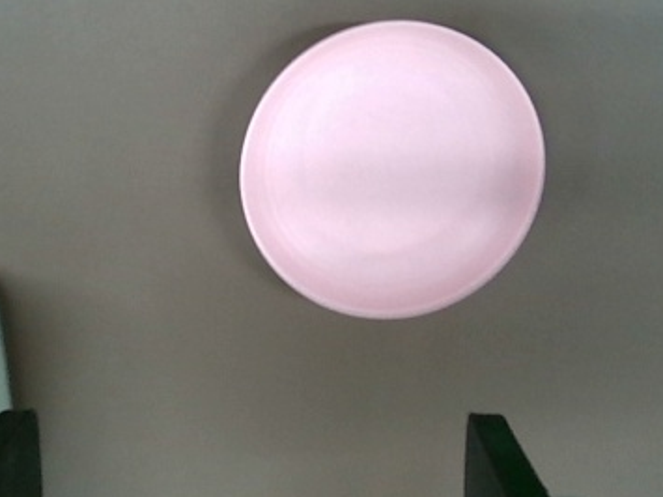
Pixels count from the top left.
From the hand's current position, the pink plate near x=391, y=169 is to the right.
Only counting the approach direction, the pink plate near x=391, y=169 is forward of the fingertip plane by 0.335 meters.
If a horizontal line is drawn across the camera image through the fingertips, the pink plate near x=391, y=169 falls above it.
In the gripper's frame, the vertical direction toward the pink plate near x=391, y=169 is up.
